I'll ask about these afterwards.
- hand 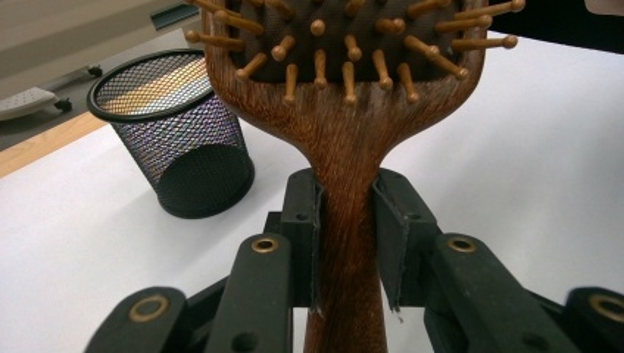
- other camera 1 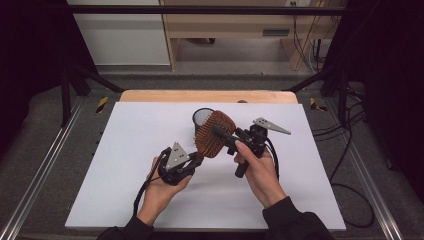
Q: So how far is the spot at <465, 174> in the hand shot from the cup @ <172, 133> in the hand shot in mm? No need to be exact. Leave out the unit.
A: 217
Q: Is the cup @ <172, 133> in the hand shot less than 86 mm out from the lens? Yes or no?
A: No.
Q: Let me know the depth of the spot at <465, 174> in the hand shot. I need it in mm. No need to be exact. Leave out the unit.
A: 254
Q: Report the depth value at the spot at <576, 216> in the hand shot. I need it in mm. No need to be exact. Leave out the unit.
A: 216
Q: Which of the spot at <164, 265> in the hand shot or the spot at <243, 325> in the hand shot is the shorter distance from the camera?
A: spot at <243, 325> in the hand shot
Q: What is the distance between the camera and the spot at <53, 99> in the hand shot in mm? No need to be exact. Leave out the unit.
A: 1508
